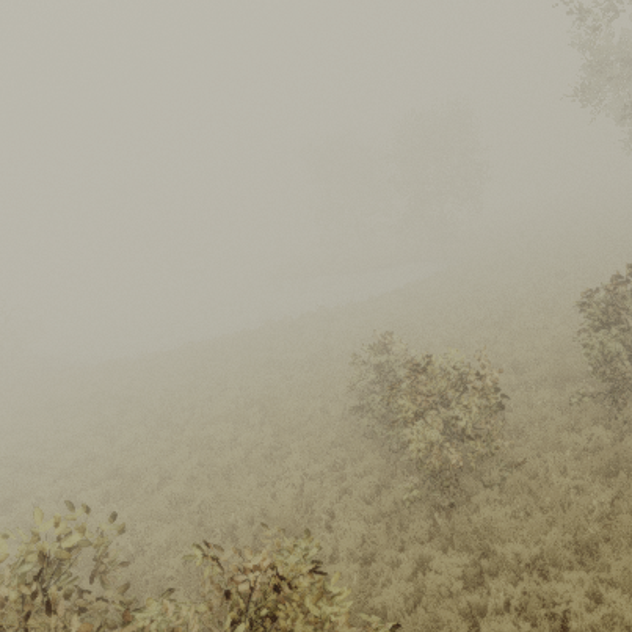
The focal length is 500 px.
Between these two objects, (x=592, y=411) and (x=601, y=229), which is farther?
(x=601, y=229)

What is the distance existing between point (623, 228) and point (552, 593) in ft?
97.9

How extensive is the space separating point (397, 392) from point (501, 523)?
277 centimetres

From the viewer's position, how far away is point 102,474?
542 inches

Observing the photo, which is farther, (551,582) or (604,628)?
(551,582)

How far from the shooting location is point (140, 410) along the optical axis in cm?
1841

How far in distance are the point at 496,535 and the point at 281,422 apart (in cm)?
703

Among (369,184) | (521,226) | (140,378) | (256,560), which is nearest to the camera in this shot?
(256,560)

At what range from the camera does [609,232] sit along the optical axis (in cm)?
2935

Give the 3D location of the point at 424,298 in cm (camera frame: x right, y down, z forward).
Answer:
(532, -85, 2368)

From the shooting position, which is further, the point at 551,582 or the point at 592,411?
the point at 592,411

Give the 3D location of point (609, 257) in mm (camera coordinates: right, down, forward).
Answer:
(14475, -2874, 22843)

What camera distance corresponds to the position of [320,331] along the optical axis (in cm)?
2261

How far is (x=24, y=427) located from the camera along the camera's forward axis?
1940 centimetres

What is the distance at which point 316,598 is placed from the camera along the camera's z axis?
4767mm

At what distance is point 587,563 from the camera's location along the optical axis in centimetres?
651

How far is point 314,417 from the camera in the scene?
13.7m

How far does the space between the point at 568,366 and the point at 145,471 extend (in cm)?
1105

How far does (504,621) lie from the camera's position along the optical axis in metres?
5.81

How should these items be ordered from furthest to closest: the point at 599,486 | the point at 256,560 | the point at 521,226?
the point at 521,226
the point at 599,486
the point at 256,560

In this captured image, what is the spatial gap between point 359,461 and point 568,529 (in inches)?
169

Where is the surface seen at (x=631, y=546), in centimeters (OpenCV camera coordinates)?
(449, 328, 661)

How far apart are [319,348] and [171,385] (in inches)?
231
